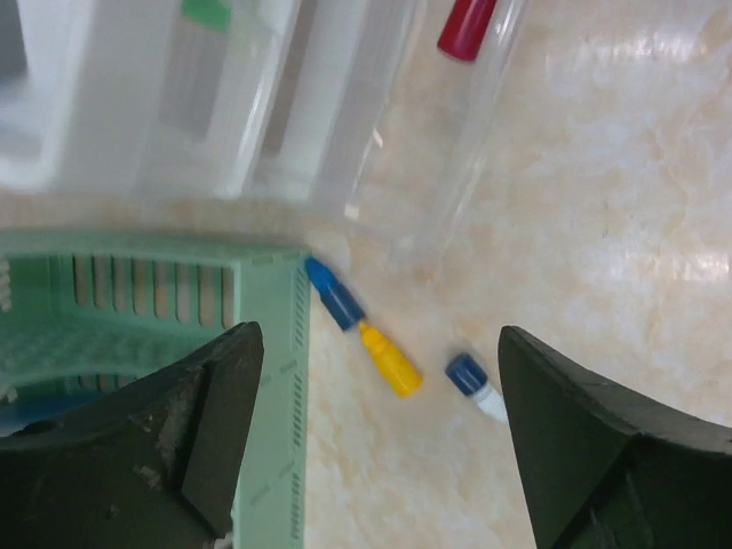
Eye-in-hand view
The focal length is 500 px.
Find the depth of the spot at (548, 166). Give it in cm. 30.3 cm
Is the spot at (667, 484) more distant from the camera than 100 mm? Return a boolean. False
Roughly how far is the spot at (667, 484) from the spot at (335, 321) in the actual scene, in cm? 29.8 cm
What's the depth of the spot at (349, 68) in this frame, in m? 0.337 m
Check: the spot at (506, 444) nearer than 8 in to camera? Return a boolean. False
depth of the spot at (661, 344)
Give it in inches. 11.5 in
